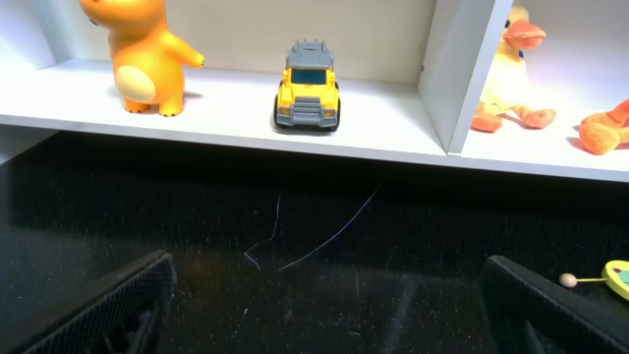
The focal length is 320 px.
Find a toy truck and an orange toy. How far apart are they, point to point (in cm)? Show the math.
Toy truck: at (307, 98), depth ≈ 28.6 cm
Orange toy: at (603, 132), depth ≈ 29.4 cm
Difference across the image ≈ 27.7 cm
Depth difference = 29.4 − 28.6 = 0.8 cm
Straight-line distance = √(difference across the image² + depth difference²) = √(27.7² + 0.8²) = 27.7 cm
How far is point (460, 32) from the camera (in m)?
0.29
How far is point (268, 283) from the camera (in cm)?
27.8
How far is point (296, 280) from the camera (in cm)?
28.1
